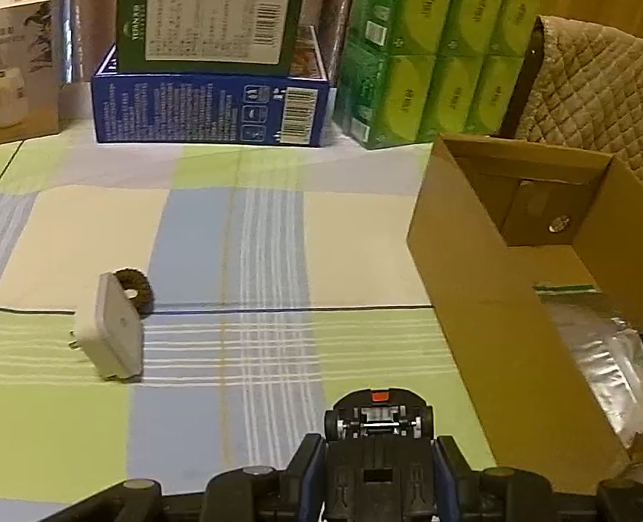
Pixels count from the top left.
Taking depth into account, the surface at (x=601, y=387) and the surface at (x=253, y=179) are 0.418 meters apart.
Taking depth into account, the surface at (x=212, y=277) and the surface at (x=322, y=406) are 0.162 meters apart.
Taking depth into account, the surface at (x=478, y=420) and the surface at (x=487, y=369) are 0.047 meters apart.
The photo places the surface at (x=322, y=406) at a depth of 0.398 meters.
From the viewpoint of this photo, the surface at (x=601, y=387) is 0.364 meters away.
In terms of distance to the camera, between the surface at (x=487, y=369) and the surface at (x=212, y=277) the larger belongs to the surface at (x=212, y=277).
